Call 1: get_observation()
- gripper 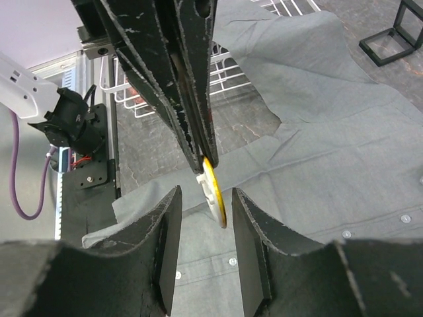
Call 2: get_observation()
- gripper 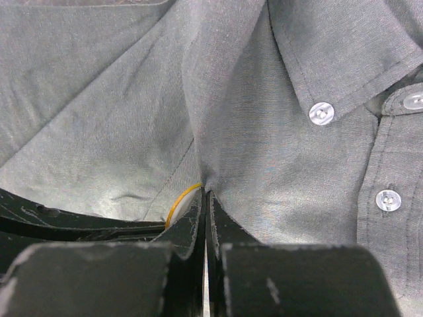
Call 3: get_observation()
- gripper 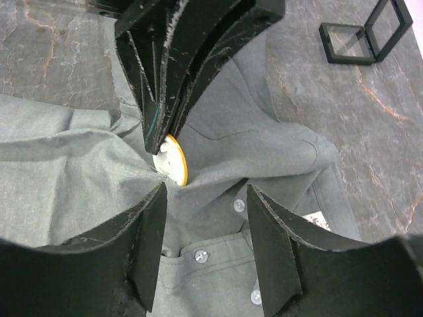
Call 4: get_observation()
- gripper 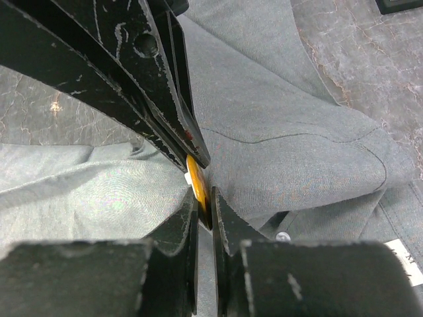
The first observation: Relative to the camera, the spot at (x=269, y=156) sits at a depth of 459 mm.
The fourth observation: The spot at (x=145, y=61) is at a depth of 90 mm.
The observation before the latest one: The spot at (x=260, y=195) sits 128 mm from the camera.
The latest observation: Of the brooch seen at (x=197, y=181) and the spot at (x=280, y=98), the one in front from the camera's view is the brooch seen at (x=197, y=181).
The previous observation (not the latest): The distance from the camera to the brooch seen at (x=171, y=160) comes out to 177 mm.
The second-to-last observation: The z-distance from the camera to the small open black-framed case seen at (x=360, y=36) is 386 mm.
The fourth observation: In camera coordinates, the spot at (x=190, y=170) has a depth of 132 mm.
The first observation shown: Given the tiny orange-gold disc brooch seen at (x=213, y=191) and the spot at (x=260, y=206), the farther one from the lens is the spot at (x=260, y=206).
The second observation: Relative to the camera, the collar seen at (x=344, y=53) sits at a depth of 137 mm.
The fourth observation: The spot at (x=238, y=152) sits 188 mm from the camera.
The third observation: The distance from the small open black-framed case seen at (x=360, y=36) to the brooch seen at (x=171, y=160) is 377 mm.
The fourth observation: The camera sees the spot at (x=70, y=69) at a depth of 83 mm.
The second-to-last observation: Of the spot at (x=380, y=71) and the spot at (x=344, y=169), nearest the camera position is the spot at (x=344, y=169).
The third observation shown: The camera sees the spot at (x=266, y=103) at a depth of 313 mm.
